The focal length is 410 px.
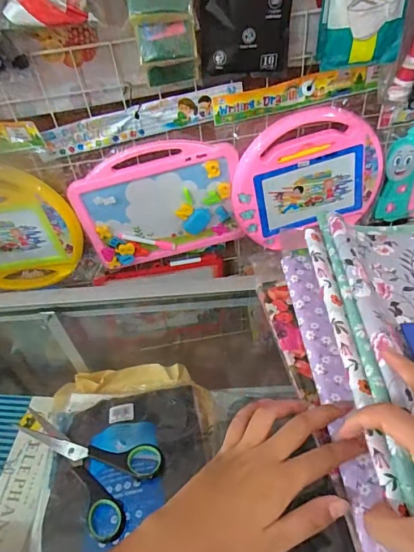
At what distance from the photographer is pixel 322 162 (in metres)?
0.717

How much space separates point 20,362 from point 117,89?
740 mm

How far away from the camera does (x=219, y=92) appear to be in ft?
2.071

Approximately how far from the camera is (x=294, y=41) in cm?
59.9

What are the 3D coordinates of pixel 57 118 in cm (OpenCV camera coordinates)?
(-23.5, -24.8, 63.8)

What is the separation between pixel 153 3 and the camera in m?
0.476

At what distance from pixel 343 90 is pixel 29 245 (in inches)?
23.86

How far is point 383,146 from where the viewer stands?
0.729 m

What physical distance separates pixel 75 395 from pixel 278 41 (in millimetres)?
585

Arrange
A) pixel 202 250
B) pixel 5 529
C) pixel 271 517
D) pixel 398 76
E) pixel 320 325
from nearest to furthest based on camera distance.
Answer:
pixel 271 517 → pixel 320 325 → pixel 5 529 → pixel 398 76 → pixel 202 250

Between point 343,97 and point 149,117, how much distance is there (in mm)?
316

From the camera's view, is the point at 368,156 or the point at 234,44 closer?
the point at 234,44

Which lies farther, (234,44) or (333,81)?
(333,81)

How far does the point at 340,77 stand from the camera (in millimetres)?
638

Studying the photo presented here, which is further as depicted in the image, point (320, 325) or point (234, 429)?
point (320, 325)

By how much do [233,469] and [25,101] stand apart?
1.940 feet

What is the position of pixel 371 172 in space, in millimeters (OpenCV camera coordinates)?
(299, -189, 738)

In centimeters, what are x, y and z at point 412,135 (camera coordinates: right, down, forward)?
(36.8, -25.3, 72.8)

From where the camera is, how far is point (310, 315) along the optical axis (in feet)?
1.344

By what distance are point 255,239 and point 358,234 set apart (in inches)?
13.15

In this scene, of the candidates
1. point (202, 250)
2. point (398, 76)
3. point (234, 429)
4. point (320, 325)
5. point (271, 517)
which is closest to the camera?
point (271, 517)

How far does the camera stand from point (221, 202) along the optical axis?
2.475 feet

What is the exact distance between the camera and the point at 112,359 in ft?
3.235
